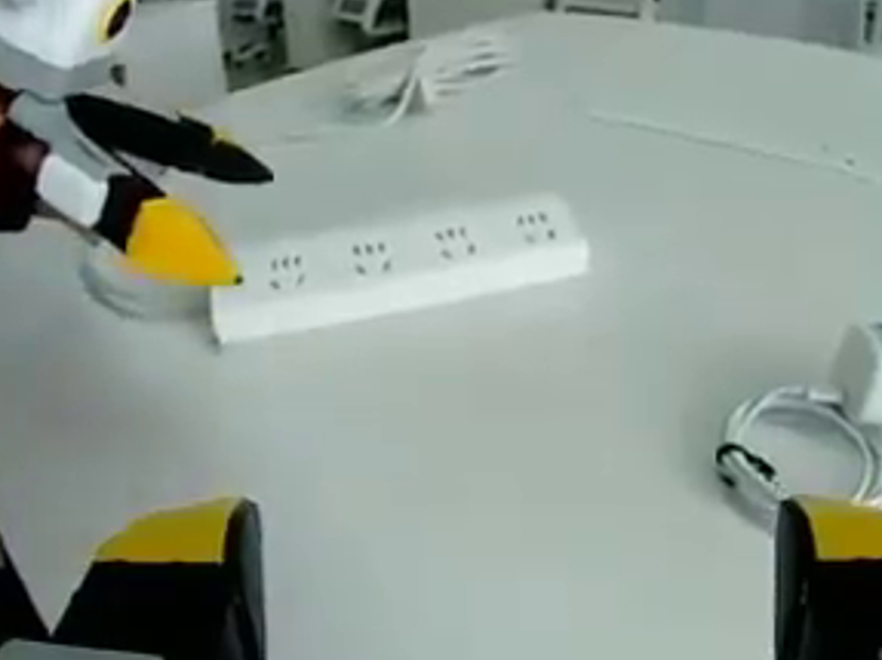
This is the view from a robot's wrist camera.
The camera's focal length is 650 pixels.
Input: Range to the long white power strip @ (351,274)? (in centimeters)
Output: 32.2cm
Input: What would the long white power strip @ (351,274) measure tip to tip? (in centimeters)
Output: 19.7cm
